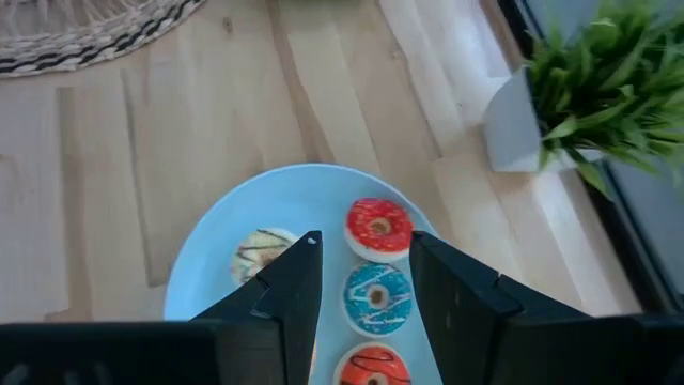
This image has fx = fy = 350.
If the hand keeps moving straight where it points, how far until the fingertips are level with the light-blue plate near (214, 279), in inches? 3.6
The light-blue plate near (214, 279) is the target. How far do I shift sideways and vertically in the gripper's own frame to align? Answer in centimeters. left: 9.1, down: 7.5
